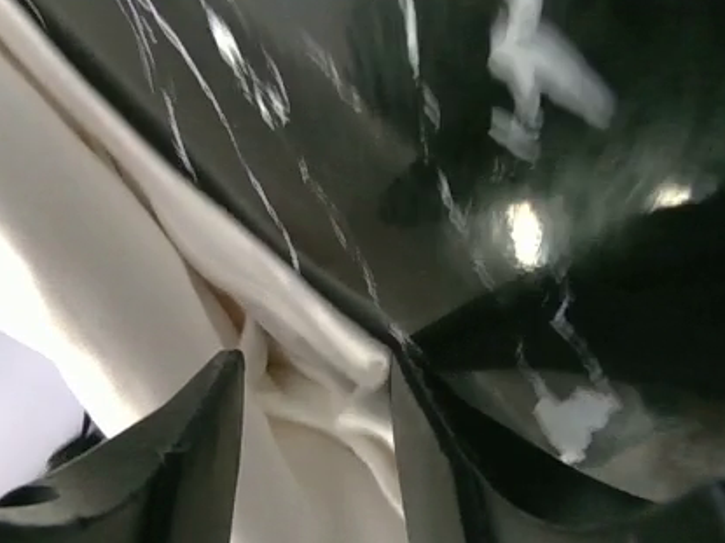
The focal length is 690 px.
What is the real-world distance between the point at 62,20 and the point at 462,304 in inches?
4.31

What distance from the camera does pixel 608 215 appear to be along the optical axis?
0.077m

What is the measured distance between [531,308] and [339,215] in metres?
0.039

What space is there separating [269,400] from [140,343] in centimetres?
3.6

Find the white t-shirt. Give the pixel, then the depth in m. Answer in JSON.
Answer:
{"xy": [301, 355], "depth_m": 0.168}

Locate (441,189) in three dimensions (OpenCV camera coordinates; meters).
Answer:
(0.011, -0.011, 0.096)

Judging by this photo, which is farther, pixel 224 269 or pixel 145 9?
pixel 224 269

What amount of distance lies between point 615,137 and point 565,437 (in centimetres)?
7.1

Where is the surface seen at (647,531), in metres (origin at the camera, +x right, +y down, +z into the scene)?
(0.016, 0.015, 0.040)

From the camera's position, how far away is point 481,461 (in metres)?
0.086

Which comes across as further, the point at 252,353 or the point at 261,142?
the point at 252,353

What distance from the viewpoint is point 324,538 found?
16.4 centimetres

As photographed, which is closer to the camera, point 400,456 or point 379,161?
point 379,161

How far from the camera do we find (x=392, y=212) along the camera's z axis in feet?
0.360

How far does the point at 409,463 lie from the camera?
118 mm

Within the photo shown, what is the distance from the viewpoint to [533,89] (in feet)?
0.235

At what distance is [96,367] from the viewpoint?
5.88 inches

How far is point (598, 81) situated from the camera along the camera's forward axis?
65 mm
